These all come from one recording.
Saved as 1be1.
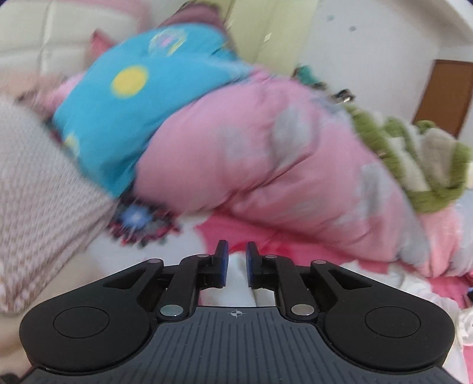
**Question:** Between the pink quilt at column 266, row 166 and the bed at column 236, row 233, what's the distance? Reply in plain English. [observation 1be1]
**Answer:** 115 mm

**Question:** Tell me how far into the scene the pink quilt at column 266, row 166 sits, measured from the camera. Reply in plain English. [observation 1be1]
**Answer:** Estimated at 328 mm.

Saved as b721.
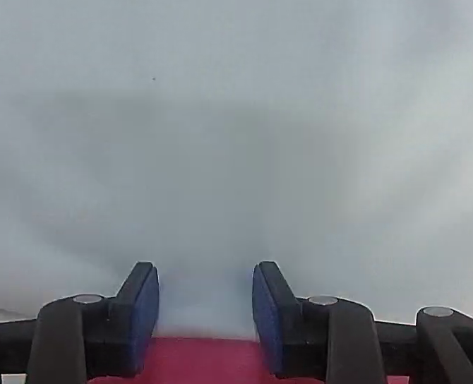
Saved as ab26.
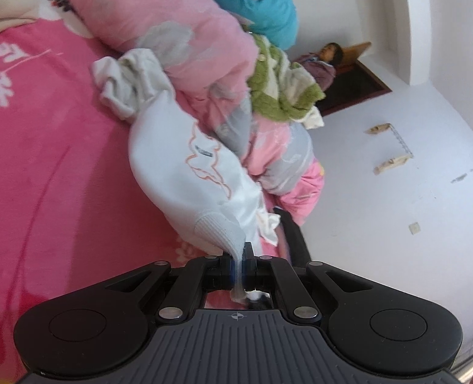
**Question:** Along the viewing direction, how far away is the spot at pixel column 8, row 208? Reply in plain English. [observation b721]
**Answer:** The camera is 168 mm from the spot at pixel column 8, row 208.

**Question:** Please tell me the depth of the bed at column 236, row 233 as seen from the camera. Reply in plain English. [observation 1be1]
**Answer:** About 346 mm.

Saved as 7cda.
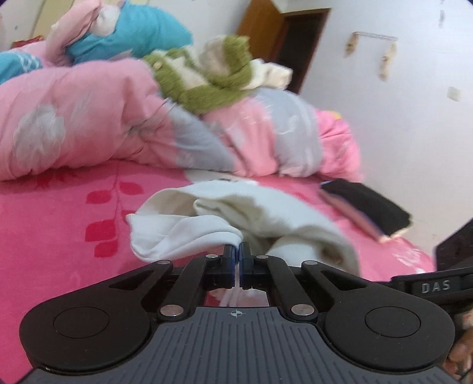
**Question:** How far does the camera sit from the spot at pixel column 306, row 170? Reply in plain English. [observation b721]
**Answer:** 176 mm.

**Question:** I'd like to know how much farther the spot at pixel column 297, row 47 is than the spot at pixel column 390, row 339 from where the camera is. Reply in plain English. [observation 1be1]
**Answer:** Estimated 1509 mm.

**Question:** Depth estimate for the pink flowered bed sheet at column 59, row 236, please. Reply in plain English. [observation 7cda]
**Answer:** Its depth is about 213 mm.

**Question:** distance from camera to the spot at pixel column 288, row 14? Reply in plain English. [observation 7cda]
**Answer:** The depth is 1832 mm.

